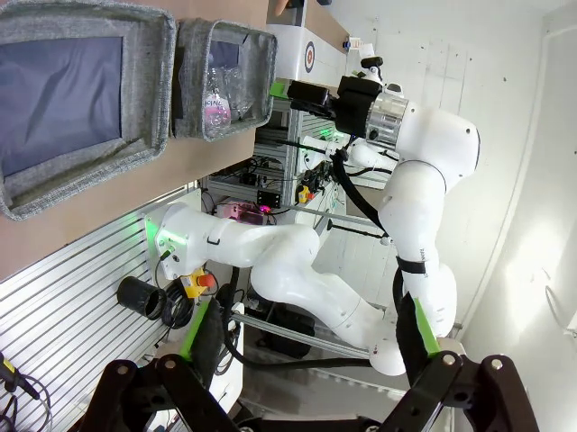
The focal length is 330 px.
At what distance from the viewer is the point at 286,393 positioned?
2.878 metres

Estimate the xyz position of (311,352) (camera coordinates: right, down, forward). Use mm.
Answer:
(205, 1411, 3310)

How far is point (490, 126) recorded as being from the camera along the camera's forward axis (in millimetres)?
2800

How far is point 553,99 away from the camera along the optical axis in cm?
219.3

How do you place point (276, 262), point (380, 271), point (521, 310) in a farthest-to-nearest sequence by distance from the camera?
1. point (380, 271)
2. point (521, 310)
3. point (276, 262)

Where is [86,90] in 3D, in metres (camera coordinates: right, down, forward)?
(-0.280, -0.177, 0.357)

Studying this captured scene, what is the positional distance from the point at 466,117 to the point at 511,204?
3.477ft

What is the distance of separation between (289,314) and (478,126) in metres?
2.660

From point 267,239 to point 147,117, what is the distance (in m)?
0.407

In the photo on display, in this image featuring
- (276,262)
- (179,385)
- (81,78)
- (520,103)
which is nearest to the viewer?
(179,385)

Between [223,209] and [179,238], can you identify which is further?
[223,209]

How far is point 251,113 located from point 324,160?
1.333 meters

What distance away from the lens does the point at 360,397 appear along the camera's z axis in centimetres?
286.3

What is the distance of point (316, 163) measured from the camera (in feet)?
6.432

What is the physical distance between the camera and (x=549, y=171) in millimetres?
2217

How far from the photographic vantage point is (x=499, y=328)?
2.561 metres

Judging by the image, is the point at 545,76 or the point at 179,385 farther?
the point at 545,76

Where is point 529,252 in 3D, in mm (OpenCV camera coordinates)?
(2118, 284, 2373)

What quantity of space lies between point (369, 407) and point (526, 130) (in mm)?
3198

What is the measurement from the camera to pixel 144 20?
37.2cm

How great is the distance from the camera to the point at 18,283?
43.1 cm

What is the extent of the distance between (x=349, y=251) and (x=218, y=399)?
2756 millimetres
